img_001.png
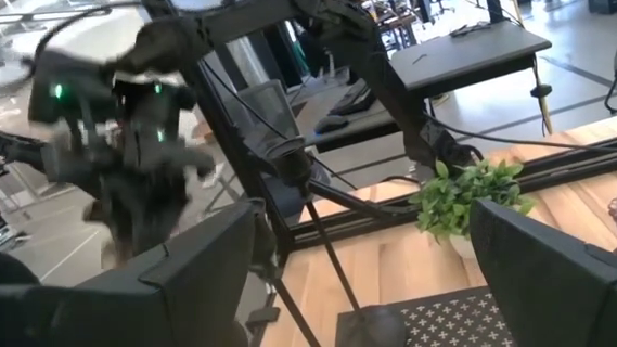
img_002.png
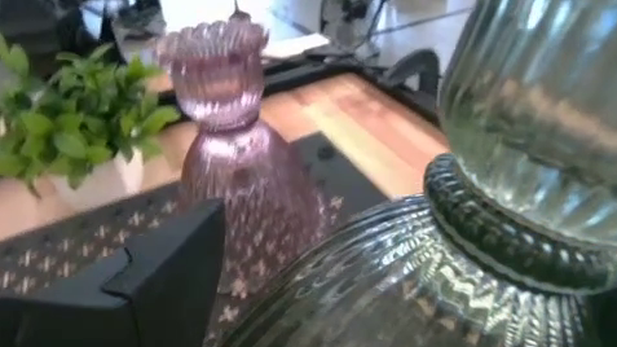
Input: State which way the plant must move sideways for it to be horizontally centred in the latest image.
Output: right
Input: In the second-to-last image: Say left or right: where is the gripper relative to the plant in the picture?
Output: left
